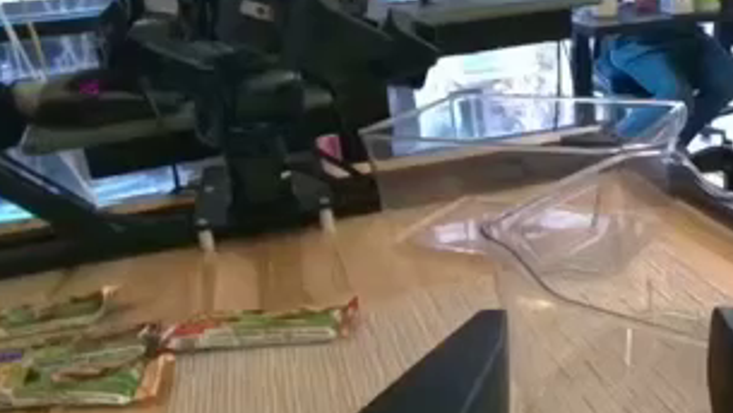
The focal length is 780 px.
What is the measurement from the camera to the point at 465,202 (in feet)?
2.462

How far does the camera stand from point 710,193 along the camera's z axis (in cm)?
64.4

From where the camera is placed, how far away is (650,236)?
0.607 m

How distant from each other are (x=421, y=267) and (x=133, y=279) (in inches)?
9.66

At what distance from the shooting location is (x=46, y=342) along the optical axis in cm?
56.8

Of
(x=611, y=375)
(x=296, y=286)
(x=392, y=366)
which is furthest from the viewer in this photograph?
(x=296, y=286)

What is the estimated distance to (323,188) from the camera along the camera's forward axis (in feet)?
2.534

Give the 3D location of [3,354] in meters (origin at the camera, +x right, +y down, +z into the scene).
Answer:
(-0.228, 0.095, 0.561)

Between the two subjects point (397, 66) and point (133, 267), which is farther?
point (133, 267)

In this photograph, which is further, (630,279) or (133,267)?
(133,267)

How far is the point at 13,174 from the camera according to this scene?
2.365 feet

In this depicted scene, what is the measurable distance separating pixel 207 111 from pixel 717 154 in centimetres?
45.8

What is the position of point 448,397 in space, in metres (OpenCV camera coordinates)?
(0.008, 0.019, 0.078)

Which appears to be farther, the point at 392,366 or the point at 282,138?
the point at 282,138

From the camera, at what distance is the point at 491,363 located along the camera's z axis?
8.7 cm

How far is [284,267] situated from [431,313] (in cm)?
16.5

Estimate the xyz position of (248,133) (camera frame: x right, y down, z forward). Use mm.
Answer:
(-100, -66, 737)

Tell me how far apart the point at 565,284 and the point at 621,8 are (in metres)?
2.469

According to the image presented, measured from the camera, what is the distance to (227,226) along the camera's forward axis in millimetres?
740

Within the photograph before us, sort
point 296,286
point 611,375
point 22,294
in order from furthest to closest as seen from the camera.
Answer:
1. point 22,294
2. point 296,286
3. point 611,375

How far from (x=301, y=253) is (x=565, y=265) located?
0.771 feet

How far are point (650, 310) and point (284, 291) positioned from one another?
0.278m

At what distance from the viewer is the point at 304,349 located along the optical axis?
52.8cm
